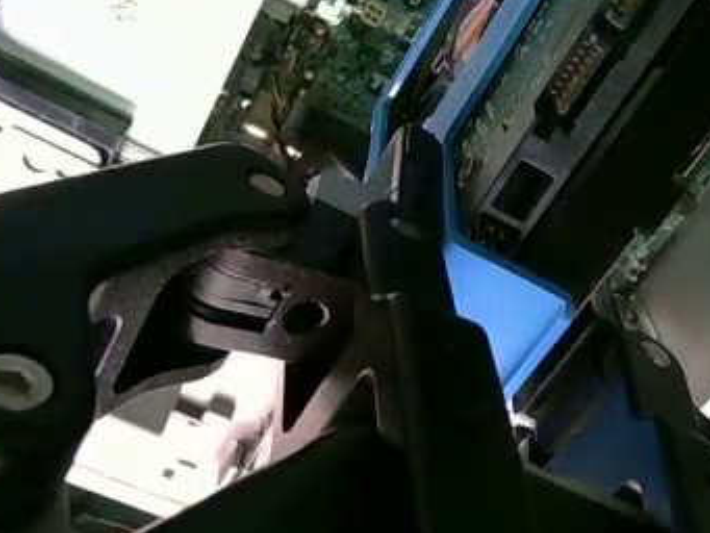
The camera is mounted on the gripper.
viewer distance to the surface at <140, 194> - 4 inches
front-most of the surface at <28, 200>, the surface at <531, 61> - The surface at <28, 200>
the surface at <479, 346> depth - 4 inches
